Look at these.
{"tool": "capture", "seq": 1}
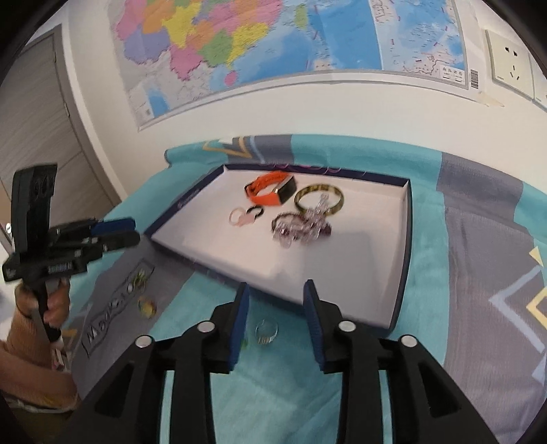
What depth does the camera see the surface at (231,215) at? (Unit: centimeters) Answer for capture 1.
about 27.2 centimeters
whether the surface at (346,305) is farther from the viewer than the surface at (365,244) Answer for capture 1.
no
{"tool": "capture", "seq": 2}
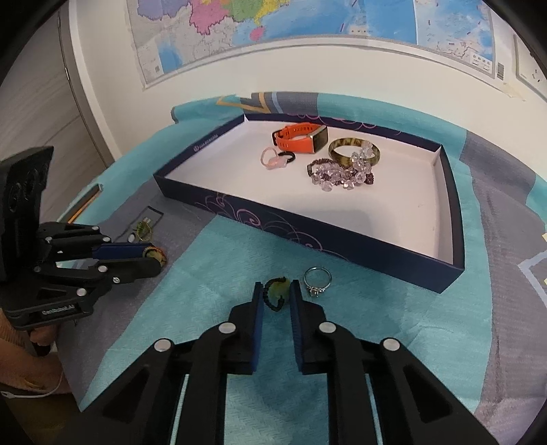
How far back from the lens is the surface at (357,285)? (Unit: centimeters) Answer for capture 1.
about 16.5 centimeters
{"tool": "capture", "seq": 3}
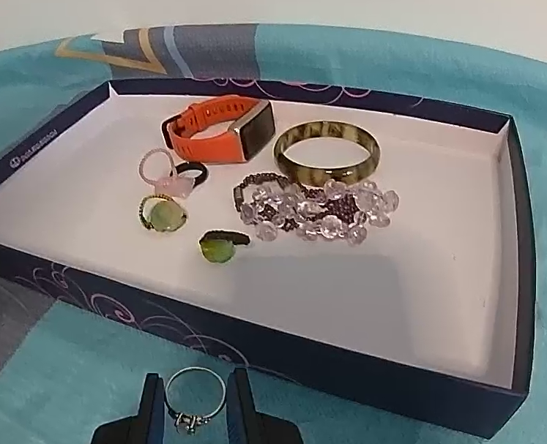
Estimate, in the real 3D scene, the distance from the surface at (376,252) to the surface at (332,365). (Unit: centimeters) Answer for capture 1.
about 14.6 centimeters
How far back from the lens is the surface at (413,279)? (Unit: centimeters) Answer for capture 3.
about 18.8 centimeters
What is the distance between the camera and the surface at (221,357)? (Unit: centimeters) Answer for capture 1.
about 6.4 centimeters
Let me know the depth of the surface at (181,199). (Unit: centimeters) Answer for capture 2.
about 20.7 centimeters
